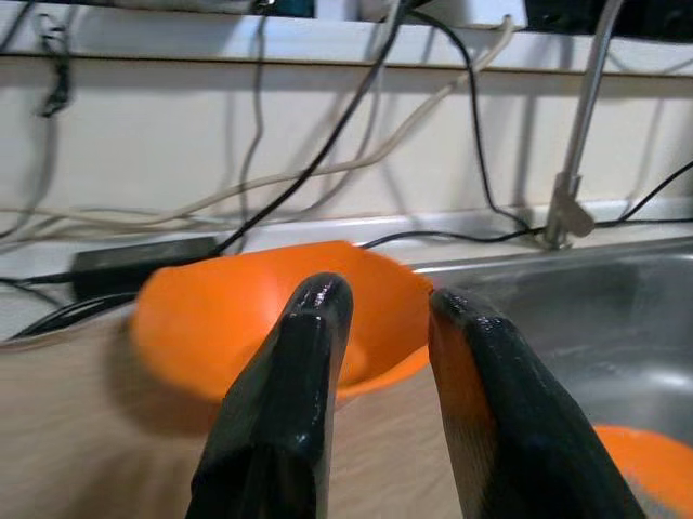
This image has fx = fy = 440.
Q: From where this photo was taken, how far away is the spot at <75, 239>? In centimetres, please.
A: 41.2 cm
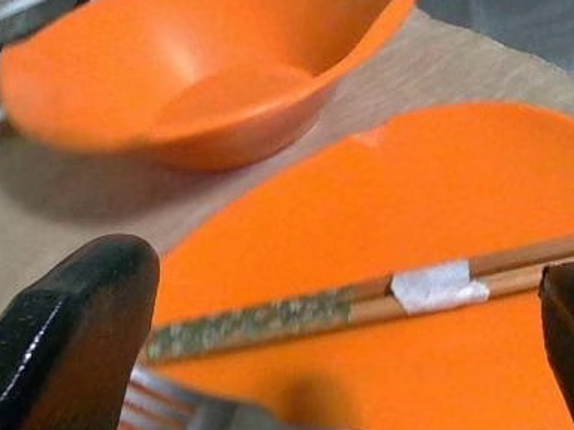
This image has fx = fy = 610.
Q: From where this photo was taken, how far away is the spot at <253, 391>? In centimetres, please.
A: 18.2 cm
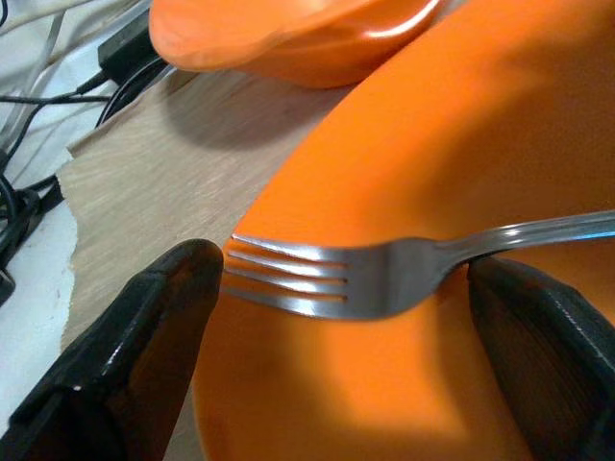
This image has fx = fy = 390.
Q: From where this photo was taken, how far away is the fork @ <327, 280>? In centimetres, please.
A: 11.0 cm
